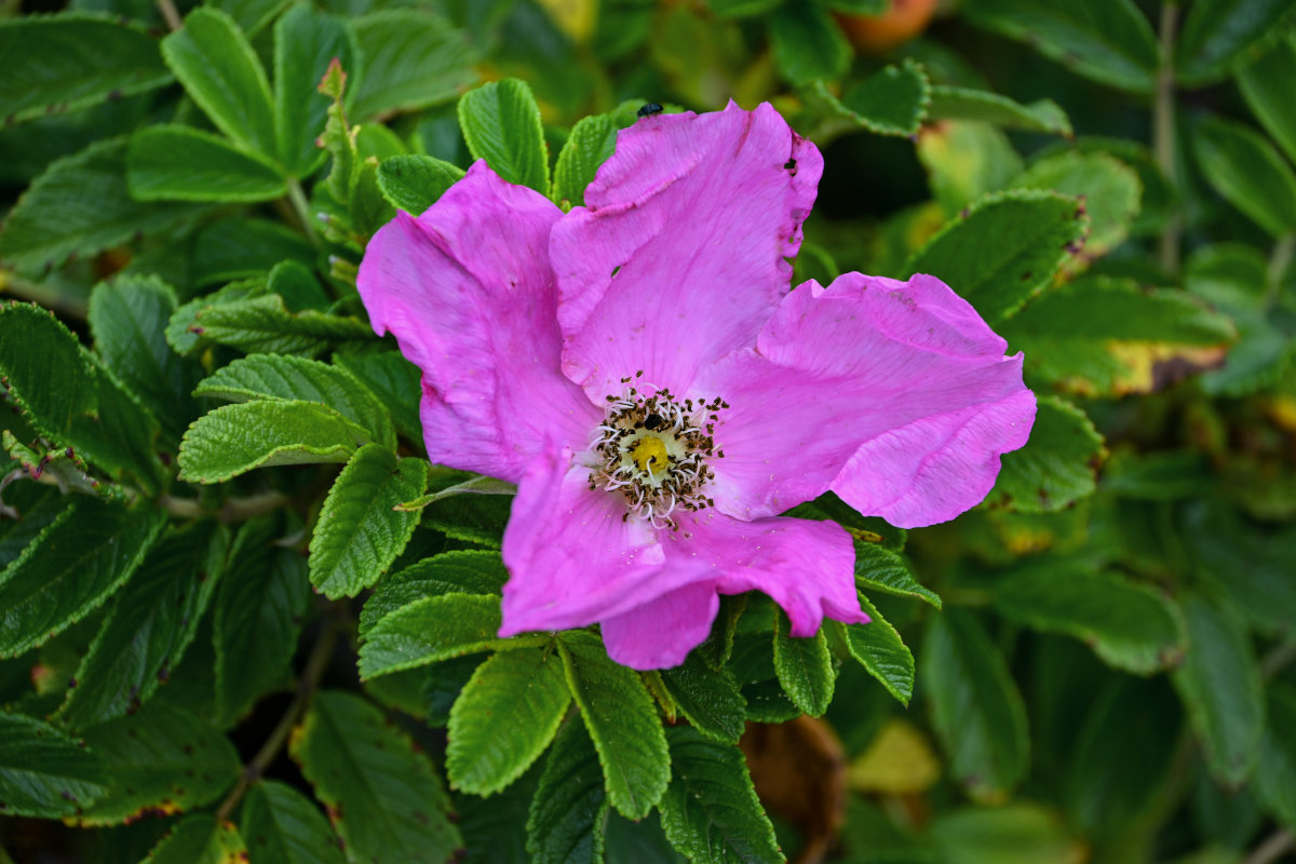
The pink petal located at [867, 403] measures 3.7 cm across.
The green leaf located at [1115, 336] is approximately 1.8 cm in width.
The span of the flower center located at [656, 453] from edge to edge is 1.8 cm.
The nearer to the camera, of the green leaf located at [1115, 336] and the veined leaf located at [617, 725], is the veined leaf.
The camera sees the thorny stem located at [286, 718] at a depth of 21.9 cm.
